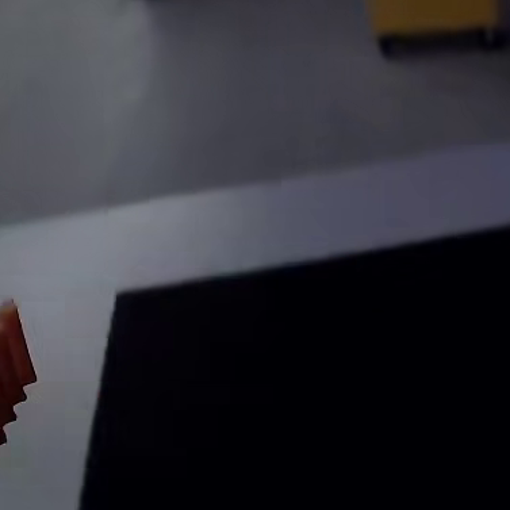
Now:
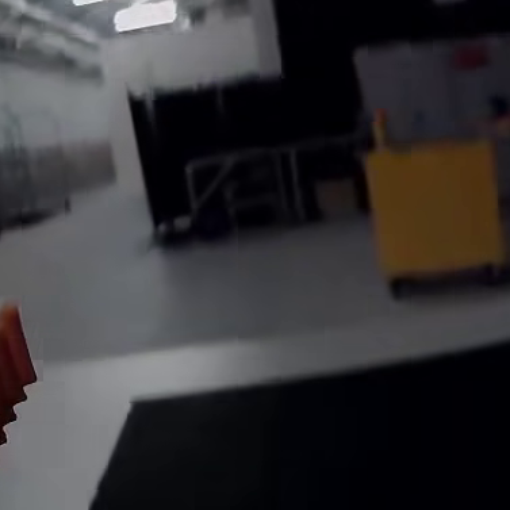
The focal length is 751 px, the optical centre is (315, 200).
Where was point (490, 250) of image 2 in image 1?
[483, 13]
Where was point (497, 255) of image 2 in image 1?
[490, 17]
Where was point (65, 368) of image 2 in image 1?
[40, 221]
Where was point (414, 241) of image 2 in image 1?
[406, 3]
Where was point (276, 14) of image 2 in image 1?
out of view
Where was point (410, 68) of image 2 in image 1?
out of view
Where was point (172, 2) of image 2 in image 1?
out of view
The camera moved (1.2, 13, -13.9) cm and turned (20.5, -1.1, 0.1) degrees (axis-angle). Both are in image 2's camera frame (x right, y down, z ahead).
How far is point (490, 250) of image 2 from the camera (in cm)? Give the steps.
Match in image 1: (483, 13)
Lens distortion: too large to triangulate
Depth ~ 386.3 cm
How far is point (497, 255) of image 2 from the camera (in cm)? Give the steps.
Match in image 1: (490, 17)
Lens distortion: too large to triangulate
Depth ~ 385.8 cm
